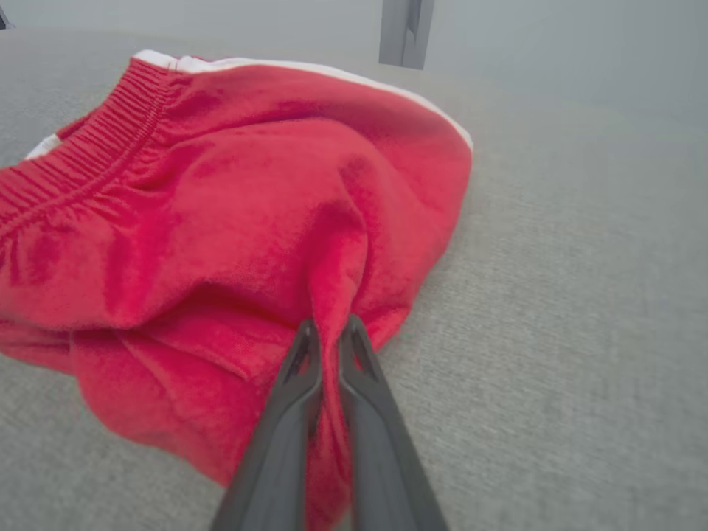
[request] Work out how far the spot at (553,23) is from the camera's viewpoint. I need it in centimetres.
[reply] It's 49.5 cm away.
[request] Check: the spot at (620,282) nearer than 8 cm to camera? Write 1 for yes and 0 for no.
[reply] 0
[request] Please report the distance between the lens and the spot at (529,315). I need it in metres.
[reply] Maybe 0.140 m.
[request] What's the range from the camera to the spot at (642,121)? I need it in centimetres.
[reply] The spot at (642,121) sits about 27.2 cm away.
